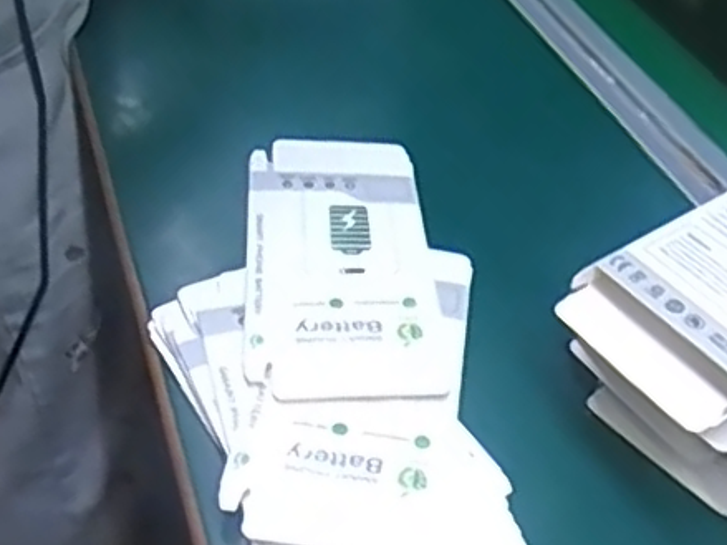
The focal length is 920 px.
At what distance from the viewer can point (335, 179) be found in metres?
0.490

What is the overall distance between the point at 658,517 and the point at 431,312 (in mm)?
130

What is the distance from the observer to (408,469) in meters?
0.367

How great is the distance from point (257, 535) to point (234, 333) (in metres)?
0.100

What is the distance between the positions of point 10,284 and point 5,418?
150mm

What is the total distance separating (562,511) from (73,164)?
0.417 m

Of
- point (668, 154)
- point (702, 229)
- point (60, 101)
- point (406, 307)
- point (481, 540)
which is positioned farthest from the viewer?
point (60, 101)

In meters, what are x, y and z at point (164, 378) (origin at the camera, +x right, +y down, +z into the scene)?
(-0.090, 0.048, 0.415)

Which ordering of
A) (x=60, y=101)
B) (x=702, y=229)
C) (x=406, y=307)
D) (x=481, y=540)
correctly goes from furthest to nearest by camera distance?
1. (x=60, y=101)
2. (x=406, y=307)
3. (x=702, y=229)
4. (x=481, y=540)

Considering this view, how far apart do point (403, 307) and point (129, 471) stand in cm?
46.7

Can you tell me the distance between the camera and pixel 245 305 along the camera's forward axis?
0.424 metres

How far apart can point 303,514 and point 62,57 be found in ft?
1.218

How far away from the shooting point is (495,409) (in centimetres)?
39.6

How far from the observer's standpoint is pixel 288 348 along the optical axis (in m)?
0.406

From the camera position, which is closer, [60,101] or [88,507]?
[60,101]

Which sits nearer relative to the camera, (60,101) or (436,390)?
(436,390)

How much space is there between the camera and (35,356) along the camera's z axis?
0.676 meters

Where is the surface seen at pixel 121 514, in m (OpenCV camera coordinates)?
(-0.221, 0.221, 0.837)

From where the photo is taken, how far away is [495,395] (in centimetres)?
40.0

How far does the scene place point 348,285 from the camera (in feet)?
1.421

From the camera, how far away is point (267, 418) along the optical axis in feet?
1.263

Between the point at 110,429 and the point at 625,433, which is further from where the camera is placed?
the point at 110,429

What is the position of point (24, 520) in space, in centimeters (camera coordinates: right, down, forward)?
(-29.7, 21.8, 79.9)
